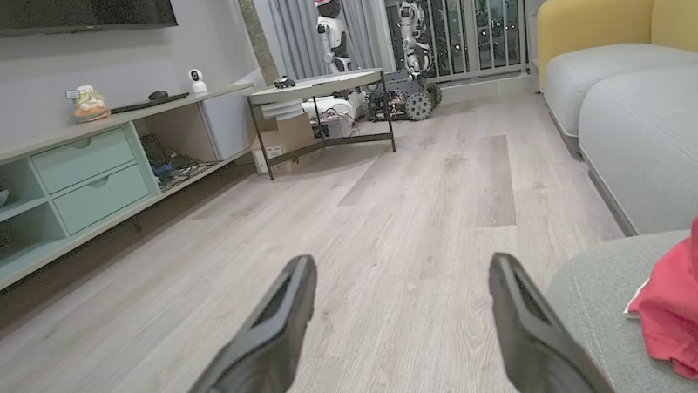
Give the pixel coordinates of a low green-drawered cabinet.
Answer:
[59,173]

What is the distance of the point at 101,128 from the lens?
1.73 m

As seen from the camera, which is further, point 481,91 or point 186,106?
point 481,91

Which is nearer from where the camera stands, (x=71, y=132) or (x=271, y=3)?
(x=71, y=132)

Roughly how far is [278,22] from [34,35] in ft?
6.56

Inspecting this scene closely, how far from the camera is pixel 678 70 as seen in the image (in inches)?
50.35

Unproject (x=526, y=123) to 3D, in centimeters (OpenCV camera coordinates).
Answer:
(105.2, -43.2, 248.6)

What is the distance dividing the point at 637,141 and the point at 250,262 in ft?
3.97

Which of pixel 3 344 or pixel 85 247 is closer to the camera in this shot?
pixel 3 344

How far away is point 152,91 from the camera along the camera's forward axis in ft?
8.00

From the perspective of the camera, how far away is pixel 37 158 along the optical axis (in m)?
1.55

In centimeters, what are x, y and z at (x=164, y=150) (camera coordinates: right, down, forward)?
(-96.6, -24.3, 243.6)

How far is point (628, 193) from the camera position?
0.98 m

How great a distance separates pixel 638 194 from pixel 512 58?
9.992 feet

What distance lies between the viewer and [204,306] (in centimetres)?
131.9

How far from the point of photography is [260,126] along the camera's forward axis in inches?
101.25

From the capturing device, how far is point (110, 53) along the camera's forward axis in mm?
2224

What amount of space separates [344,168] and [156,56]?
1.19m
